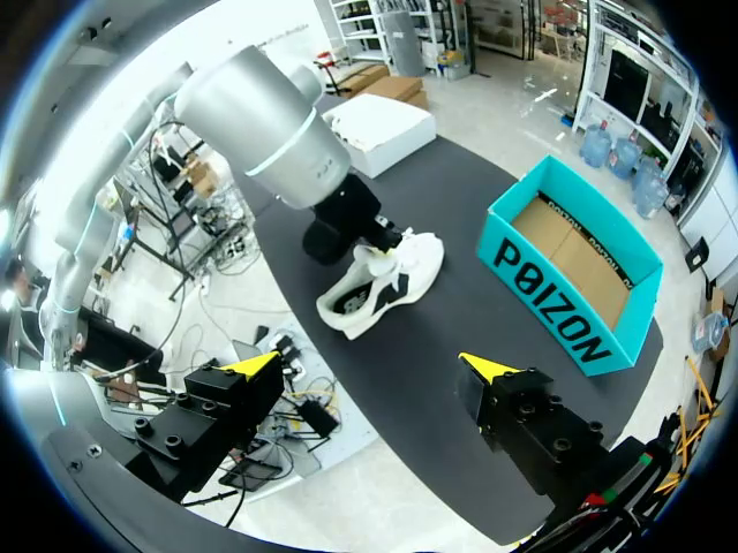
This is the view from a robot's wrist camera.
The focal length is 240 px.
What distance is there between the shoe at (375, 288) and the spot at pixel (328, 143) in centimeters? I'd say 27.3 centimetres.
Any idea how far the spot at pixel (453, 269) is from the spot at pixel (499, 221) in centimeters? Estimated: 17.0 centimetres.
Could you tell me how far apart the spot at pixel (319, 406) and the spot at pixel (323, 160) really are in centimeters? 113.4 centimetres or so.
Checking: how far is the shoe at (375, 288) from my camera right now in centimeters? 43.3 centimetres or so.
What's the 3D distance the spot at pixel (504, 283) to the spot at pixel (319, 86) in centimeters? ~51.1 centimetres
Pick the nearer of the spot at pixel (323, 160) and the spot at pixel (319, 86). Should be the spot at pixel (323, 160).
